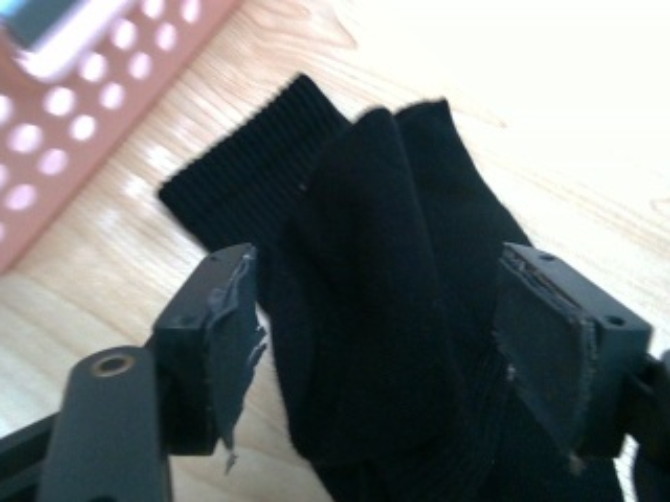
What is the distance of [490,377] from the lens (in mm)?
155

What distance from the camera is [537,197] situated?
179mm

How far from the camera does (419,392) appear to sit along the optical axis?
5.33 inches

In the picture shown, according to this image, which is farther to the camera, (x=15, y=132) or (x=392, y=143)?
(x=392, y=143)

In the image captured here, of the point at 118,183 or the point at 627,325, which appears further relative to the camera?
the point at 118,183

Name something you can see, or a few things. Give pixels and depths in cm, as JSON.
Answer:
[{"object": "black sock", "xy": [386, 304], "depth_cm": 14.6}]

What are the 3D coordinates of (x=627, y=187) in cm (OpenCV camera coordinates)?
(11.8, -2.6, 18.2)

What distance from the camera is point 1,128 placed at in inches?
4.94

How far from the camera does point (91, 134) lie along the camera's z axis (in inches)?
6.27

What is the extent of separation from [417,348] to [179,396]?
3.37 inches

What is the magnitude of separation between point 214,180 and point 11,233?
0.227ft

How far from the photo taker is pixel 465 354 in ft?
0.53

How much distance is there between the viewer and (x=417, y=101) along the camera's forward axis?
0.19m

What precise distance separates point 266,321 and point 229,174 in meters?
0.06

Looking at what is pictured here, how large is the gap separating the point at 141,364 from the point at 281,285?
3.88 inches

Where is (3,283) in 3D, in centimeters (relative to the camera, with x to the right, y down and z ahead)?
(-11.9, 1.2, 16.2)

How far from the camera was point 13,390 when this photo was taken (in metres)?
0.15
